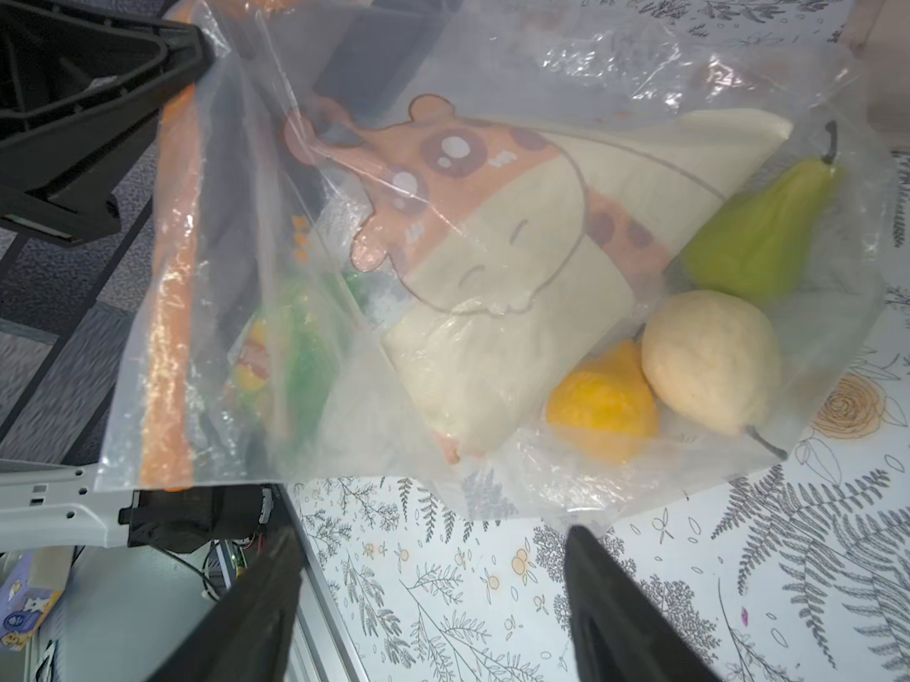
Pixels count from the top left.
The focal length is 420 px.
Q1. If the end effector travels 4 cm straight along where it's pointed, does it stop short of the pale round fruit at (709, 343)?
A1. yes

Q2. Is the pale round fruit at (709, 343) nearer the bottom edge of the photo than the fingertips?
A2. No.

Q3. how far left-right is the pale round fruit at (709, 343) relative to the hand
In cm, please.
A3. That's 12.9 cm to the right.

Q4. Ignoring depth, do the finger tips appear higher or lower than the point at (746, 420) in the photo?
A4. In the photo, the finger tips appear lower than the point at (746, 420).

